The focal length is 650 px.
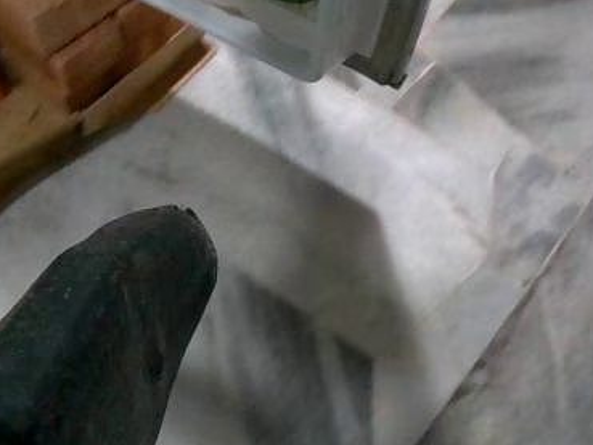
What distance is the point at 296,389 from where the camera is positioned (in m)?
0.75

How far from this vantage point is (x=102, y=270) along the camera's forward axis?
74 mm

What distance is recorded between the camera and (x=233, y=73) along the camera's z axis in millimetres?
908

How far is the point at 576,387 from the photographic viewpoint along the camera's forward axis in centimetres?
77.3

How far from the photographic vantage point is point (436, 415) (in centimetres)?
74.9

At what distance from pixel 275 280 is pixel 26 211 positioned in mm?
305

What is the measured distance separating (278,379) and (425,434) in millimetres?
178

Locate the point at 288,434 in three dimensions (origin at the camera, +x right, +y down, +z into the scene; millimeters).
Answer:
(-7, 233, 728)

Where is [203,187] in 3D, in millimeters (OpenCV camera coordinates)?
(-115, -45, 835)

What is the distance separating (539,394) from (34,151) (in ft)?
2.18

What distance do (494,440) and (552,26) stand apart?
653 millimetres

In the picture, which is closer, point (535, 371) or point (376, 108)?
point (535, 371)

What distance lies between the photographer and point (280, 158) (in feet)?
2.82

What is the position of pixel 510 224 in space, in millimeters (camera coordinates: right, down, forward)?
(289, 3, 851)

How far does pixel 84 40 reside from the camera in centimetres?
75.1

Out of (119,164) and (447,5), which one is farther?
(447,5)

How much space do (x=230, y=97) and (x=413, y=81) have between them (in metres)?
0.27

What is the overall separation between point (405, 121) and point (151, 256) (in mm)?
849

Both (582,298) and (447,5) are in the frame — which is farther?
(447,5)

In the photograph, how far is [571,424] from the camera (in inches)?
29.75

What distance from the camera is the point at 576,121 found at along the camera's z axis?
929 mm
